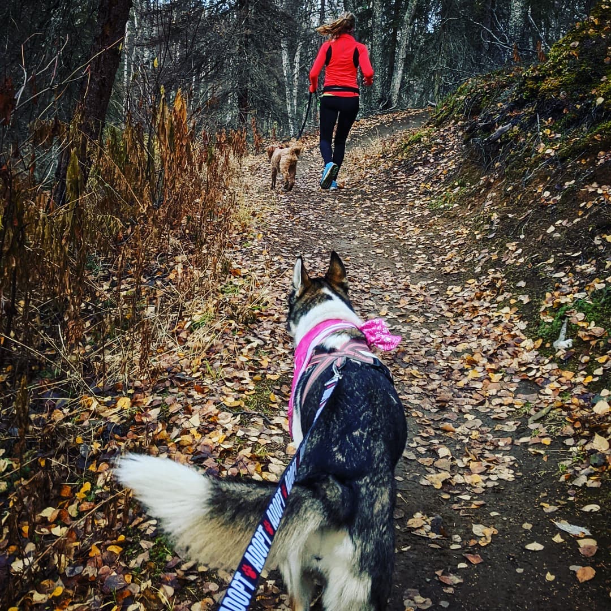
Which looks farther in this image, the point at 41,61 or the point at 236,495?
the point at 41,61

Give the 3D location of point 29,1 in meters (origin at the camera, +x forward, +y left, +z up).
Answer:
(6.59, 4.25, 4.68)

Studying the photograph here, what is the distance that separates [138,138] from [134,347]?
2867 mm

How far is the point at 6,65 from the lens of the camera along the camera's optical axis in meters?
3.15

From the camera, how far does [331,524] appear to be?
5.68 ft

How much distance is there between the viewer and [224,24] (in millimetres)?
15391

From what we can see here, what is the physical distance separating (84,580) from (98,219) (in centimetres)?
381

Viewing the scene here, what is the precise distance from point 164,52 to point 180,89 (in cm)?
57

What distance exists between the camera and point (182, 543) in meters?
1.58

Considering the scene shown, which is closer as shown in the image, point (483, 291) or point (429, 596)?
point (429, 596)

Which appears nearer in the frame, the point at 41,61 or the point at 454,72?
the point at 41,61

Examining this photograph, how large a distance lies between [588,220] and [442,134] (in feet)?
21.7

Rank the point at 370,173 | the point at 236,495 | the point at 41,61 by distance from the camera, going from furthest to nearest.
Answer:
the point at 370,173 > the point at 41,61 > the point at 236,495

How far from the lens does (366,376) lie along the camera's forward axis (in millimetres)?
2287

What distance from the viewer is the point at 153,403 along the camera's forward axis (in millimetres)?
3746

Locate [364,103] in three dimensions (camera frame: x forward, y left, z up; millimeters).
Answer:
(22219, -3069, 10469)

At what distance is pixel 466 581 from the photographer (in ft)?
8.57

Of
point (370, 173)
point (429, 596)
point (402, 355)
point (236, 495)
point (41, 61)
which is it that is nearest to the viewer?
point (236, 495)

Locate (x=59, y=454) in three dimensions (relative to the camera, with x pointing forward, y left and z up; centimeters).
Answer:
(309, 178, -108)

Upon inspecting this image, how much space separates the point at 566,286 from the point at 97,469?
4872 millimetres

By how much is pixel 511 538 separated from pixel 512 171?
229 inches

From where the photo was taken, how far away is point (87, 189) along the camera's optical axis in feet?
16.5

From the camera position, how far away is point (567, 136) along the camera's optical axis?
619cm
